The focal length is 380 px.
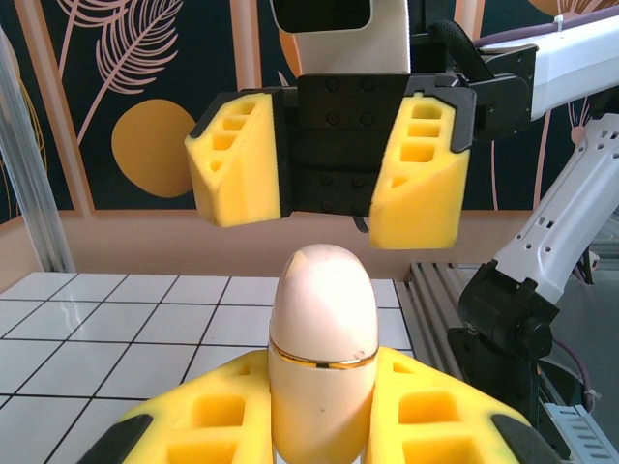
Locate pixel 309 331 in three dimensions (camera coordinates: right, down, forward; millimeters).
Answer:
(0, 17, 69)

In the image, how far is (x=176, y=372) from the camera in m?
0.49

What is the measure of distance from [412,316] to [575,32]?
420 millimetres

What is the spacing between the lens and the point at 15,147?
0.69 meters

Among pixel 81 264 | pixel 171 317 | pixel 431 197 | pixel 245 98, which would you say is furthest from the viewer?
pixel 81 264

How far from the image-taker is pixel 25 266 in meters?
0.73

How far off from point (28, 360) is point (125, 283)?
20.4 cm

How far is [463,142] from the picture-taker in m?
0.12

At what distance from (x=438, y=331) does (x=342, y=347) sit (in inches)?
21.33

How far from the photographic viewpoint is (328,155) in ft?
0.61

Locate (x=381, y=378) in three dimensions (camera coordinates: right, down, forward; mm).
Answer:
(14, 28, 75)

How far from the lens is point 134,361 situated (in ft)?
1.69

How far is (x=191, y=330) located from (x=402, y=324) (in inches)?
12.60

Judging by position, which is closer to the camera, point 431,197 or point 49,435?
point 431,197

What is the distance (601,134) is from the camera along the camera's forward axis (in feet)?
1.25

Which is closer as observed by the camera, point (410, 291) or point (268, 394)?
point (268, 394)

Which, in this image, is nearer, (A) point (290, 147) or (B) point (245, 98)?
(B) point (245, 98)

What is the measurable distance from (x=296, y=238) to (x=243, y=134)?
613 millimetres

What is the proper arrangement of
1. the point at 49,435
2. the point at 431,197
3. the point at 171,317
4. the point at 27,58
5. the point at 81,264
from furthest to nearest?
1. the point at 81,264
2. the point at 27,58
3. the point at 171,317
4. the point at 49,435
5. the point at 431,197

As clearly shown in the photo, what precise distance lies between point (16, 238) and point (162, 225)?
10.40 inches

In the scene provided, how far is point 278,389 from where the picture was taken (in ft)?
0.24

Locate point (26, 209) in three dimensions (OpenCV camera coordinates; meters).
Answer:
(-0.537, -0.048, 0.723)

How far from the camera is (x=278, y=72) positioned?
2.096 feet
